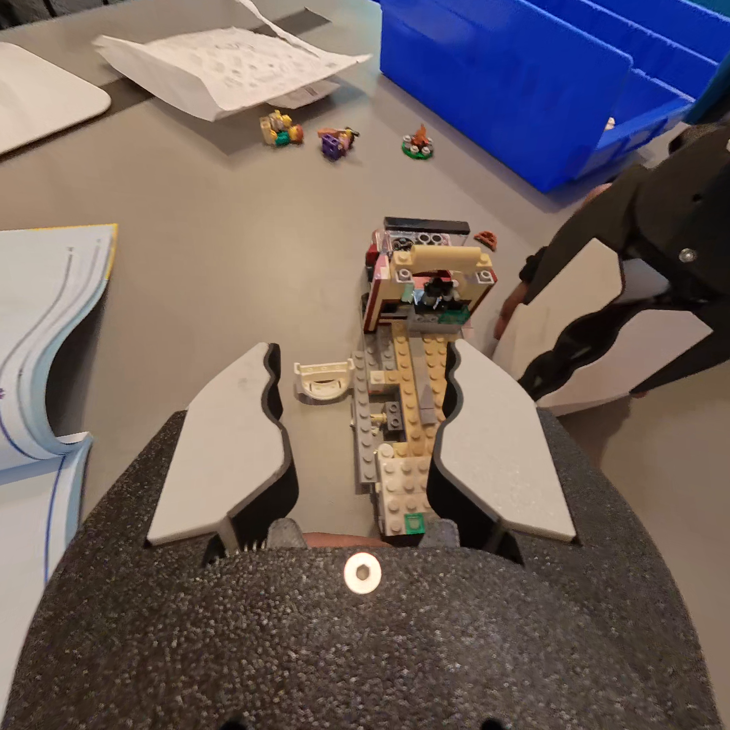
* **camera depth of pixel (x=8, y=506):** 13.1 cm
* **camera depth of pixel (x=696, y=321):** 13.6 cm
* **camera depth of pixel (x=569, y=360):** 17.3 cm
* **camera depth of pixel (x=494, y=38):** 26.0 cm
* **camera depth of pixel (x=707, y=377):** 22.2 cm
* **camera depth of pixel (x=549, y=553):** 5.6 cm
